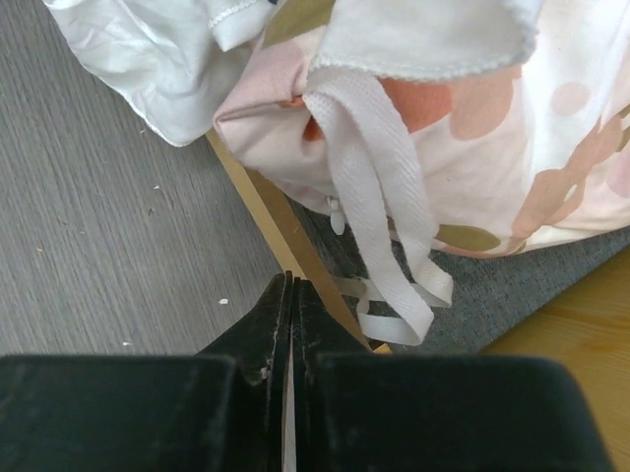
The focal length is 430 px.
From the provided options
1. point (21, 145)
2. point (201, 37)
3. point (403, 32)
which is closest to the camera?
point (403, 32)

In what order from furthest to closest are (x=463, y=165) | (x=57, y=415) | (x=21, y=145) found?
(x=21, y=145), (x=463, y=165), (x=57, y=415)

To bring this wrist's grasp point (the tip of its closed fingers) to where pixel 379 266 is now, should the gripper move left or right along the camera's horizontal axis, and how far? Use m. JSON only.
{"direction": "right", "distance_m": 0.026}

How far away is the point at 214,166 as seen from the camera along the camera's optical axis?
0.865 feet

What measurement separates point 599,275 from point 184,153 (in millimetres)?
245

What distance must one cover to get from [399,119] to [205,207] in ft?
0.643

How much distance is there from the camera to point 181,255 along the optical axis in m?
0.258

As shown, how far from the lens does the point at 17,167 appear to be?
0.774ft

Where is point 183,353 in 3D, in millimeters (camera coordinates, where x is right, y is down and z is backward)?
(-81, 72, -258)

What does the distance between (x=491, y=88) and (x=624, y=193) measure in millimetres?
111

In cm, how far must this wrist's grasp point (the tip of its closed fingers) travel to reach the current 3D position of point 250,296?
12.5

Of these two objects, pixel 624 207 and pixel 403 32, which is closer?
pixel 403 32

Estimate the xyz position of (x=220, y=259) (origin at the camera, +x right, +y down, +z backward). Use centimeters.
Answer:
(-6.0, 1.4, -26.4)

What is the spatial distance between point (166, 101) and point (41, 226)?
13.0 centimetres

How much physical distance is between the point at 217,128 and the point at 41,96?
213 mm

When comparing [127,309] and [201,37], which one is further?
[127,309]

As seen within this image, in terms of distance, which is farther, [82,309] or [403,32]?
[82,309]

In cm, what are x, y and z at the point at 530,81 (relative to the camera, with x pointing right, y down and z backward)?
(6.1, -4.4, -12.2)

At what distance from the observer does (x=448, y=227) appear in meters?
0.129

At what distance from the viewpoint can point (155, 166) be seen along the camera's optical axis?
0.255 meters

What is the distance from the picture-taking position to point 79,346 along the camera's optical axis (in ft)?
0.796

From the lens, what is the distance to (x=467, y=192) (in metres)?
0.119

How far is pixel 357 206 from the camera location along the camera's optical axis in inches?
3.86

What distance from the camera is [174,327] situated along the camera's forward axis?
0.842ft

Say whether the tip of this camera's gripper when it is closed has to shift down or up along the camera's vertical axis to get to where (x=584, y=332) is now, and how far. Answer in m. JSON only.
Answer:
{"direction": "down", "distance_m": 0.027}

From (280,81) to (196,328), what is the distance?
0.692 feet

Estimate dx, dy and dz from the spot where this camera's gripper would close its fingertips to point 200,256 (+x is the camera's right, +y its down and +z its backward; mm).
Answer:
(-63, -5, -112)
